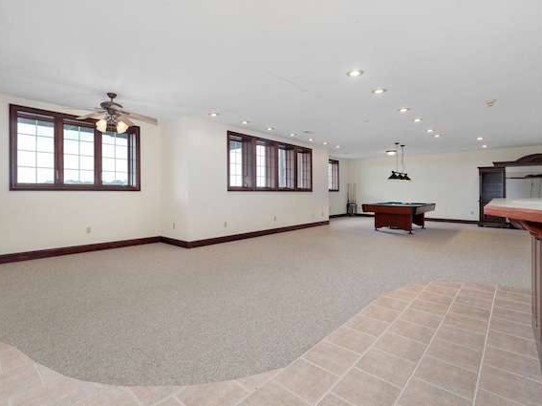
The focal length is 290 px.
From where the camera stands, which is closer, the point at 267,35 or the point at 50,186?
the point at 267,35

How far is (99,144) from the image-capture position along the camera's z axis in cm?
515

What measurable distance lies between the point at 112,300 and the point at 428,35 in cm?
383

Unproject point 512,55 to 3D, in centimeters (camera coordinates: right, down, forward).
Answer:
(247, -151, 302)

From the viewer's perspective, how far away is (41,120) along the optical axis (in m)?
4.52

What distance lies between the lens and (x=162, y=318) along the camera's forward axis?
2.35m

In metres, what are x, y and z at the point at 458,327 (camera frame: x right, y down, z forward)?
(1.42, 0.94, 2.23)

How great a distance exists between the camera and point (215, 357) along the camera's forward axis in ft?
5.90

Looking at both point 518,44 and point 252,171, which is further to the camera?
point 252,171

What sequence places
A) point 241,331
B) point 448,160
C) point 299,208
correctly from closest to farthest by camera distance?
point 241,331
point 299,208
point 448,160

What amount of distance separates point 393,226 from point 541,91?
405 centimetres

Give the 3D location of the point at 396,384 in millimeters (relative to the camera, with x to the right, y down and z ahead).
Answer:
(674, 981, 1571)

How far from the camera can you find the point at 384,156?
11.0 meters

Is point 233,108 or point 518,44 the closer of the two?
point 518,44

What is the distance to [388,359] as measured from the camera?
5.89ft

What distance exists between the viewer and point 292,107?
4.79 meters

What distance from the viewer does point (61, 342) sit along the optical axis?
1.95 m

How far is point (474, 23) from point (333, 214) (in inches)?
357

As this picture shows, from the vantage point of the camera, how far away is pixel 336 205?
1147 centimetres

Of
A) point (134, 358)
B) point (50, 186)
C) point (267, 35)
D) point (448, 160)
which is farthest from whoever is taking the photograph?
point (448, 160)

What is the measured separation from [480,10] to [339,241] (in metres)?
4.49

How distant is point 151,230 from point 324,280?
4.00 meters

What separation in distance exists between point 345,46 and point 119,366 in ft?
10.4
